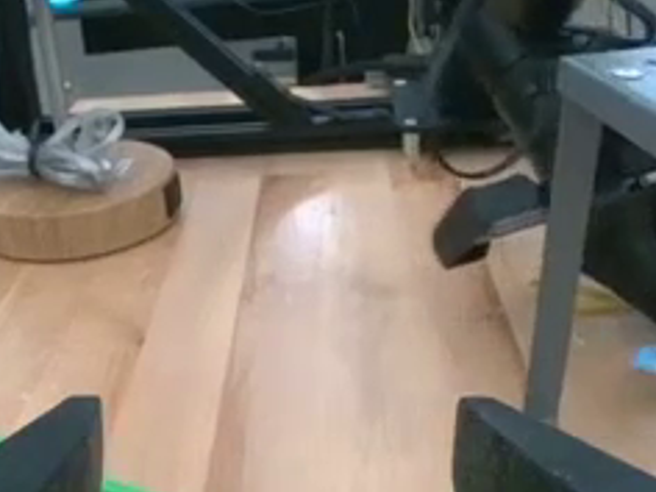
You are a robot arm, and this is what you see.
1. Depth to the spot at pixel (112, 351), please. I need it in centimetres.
About 44.9 centimetres.
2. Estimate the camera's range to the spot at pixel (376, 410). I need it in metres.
About 0.402 metres.
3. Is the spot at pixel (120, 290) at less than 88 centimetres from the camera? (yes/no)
Yes.
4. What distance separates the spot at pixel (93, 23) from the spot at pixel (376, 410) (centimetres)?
About 77.5 centimetres.
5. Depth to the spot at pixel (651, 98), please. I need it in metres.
About 0.276 metres.
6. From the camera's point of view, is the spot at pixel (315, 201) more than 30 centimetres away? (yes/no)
Yes.
